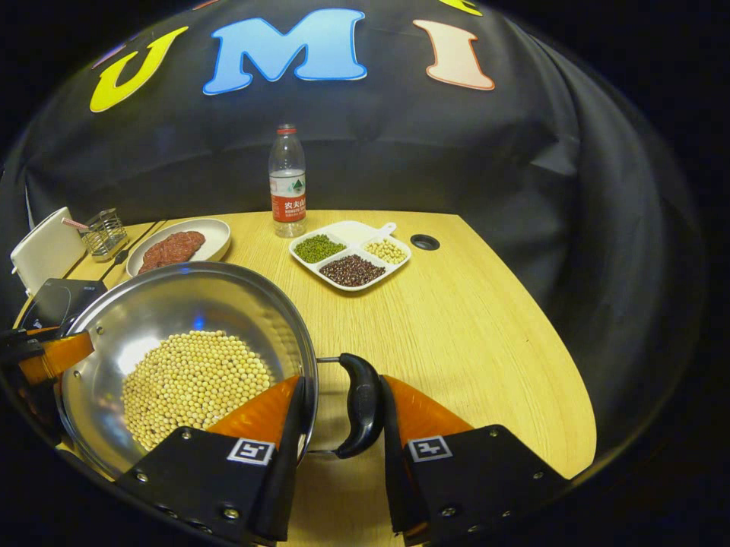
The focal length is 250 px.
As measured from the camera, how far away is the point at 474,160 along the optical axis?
464mm

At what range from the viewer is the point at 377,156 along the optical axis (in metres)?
0.457

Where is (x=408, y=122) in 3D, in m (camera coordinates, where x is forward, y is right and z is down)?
(0.411, 0.102, -0.355)

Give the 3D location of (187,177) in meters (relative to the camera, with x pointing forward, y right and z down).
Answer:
(0.404, -0.395, -0.258)

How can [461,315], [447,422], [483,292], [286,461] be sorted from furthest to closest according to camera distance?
[483,292]
[461,315]
[447,422]
[286,461]

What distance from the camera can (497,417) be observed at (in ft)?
0.578

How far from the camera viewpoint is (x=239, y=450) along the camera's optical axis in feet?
0.171

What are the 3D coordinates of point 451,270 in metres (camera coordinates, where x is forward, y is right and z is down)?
(0.370, 0.138, -0.005)

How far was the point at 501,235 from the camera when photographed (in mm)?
568

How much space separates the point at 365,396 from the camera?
0.115 metres

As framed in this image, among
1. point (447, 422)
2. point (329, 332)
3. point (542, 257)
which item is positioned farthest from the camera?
point (542, 257)

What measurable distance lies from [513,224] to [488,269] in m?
0.282

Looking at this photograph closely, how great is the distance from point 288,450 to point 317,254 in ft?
1.039

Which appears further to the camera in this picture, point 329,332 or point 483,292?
point 483,292

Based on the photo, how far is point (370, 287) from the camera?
0.323 m

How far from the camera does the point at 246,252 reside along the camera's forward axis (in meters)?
0.372

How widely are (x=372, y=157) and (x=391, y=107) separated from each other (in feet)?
0.455

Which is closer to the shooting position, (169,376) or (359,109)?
(169,376)

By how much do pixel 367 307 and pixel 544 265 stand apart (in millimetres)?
590

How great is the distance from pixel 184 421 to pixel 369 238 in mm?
375

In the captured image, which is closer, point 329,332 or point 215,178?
point 329,332

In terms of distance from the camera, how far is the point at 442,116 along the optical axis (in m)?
0.399

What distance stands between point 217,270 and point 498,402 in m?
0.326
